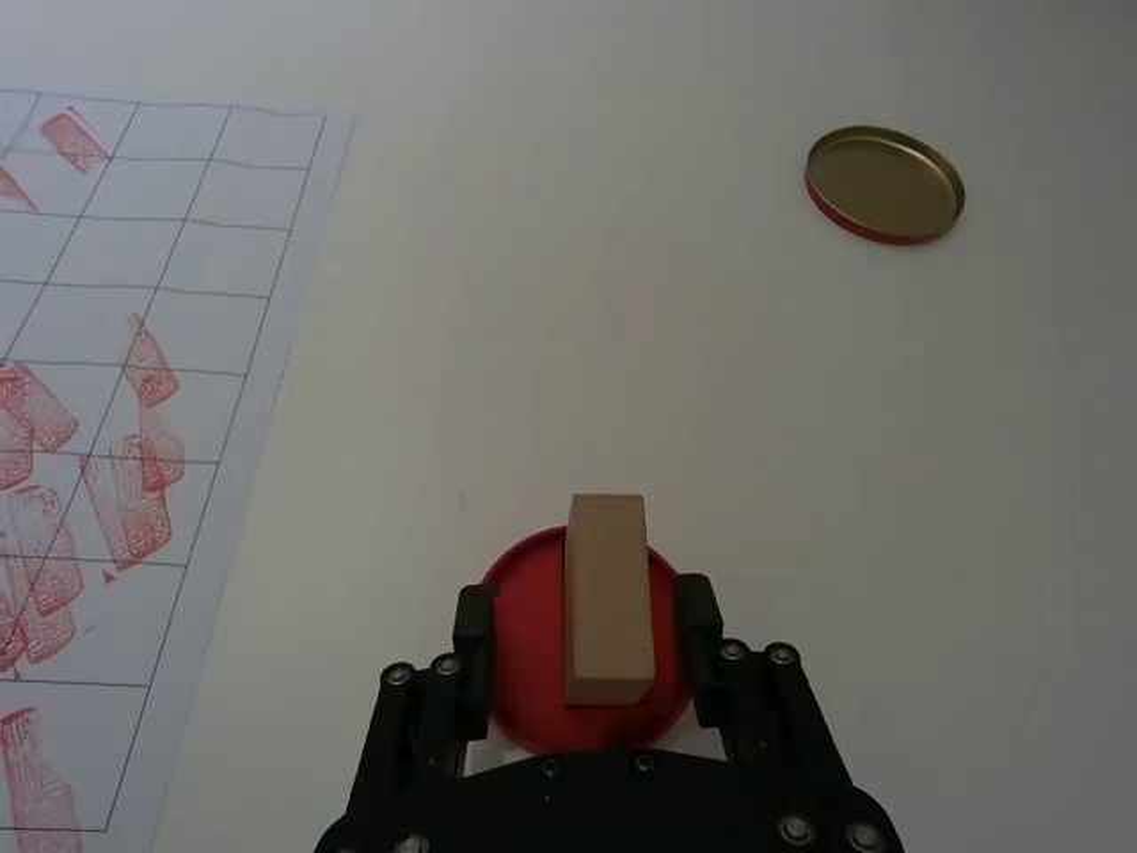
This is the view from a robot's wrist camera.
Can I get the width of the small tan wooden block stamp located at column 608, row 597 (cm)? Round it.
2cm
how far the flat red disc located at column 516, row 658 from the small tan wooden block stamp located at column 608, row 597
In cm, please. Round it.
3cm
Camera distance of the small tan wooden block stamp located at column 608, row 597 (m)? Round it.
0.16m
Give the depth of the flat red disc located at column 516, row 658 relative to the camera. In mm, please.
179mm
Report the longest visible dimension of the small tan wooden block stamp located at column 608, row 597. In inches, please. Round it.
2in
